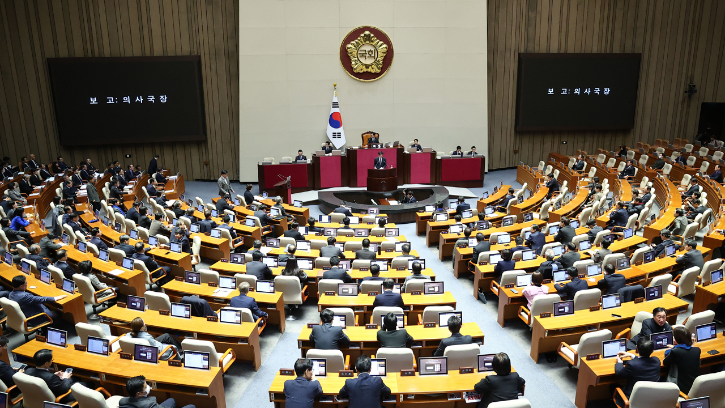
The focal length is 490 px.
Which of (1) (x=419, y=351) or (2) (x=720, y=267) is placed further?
(2) (x=720, y=267)

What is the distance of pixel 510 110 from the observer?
68.2ft

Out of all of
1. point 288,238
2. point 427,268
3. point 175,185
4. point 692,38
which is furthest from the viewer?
point 692,38

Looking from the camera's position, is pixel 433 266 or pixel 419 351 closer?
pixel 419 351

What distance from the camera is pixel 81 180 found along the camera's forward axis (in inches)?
609

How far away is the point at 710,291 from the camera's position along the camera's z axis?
23.8 feet

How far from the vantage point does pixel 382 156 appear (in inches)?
685

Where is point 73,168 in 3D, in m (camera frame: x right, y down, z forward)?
(-9.76, -1.22, 16.52)

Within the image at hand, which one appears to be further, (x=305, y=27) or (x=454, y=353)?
(x=305, y=27)

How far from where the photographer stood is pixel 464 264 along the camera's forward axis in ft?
33.2

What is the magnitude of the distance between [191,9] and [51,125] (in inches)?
263

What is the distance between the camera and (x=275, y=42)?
724 inches

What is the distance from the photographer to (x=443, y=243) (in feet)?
36.6

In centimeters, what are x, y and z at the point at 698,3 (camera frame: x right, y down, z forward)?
(1428, -850, 2073)

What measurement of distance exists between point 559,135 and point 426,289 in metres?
16.4

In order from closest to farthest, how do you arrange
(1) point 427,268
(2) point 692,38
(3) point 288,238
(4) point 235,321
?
(4) point 235,321 → (1) point 427,268 → (3) point 288,238 → (2) point 692,38

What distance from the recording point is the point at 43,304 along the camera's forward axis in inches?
295

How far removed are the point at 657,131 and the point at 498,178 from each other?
823 cm

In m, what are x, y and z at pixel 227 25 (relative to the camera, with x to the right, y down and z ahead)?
(-5.14, -6.82, 18.64)

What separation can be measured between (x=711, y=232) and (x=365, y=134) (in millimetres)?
12416

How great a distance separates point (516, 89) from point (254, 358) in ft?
56.8

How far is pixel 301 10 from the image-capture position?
18250 millimetres

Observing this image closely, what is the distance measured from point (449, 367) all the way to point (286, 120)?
49.6ft
